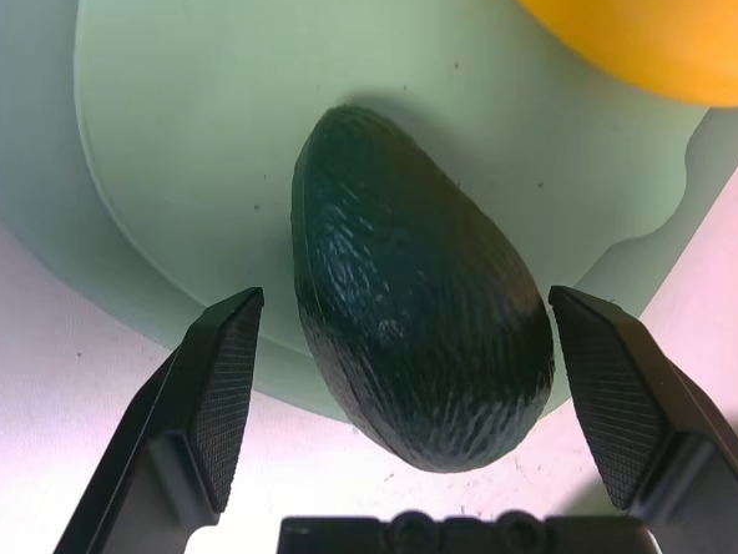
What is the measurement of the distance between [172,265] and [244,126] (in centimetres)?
4.8

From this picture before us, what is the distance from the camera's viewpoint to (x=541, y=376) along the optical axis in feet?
0.360

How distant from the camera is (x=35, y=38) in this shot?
0.132m

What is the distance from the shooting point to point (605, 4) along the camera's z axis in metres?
0.127

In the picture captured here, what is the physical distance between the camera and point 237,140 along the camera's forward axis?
14.4 cm

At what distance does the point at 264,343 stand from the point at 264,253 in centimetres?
2.9

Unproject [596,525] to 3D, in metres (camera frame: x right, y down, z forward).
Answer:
(0.029, 0.032, 0.063)

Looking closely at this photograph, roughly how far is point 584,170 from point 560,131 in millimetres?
15

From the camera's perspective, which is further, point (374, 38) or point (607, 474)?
point (374, 38)

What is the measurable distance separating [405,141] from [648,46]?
7.2 centimetres

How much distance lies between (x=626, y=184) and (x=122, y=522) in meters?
0.161

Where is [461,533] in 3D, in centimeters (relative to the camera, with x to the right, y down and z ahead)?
(1.2, 3.3, 6.3)

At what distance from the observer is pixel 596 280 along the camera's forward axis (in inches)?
6.46

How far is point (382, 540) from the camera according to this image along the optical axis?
6.2cm

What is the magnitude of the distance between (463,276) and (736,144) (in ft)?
0.400

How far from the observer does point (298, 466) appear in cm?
16.9

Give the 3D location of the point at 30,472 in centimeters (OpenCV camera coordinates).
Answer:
(-11.5, 6.6, 16.5)

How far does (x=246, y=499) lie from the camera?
0.170 meters

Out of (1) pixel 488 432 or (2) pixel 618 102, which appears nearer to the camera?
(1) pixel 488 432

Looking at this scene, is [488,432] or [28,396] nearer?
[488,432]

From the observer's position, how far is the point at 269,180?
0.486ft
